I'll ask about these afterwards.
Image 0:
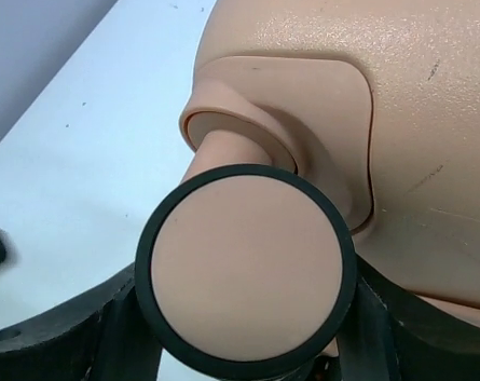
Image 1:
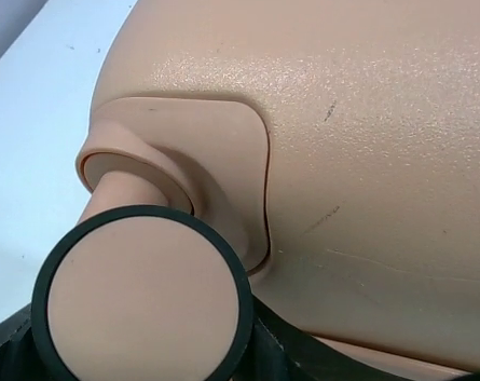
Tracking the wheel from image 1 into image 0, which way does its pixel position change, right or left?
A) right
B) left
A) right
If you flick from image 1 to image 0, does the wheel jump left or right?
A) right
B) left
A) right
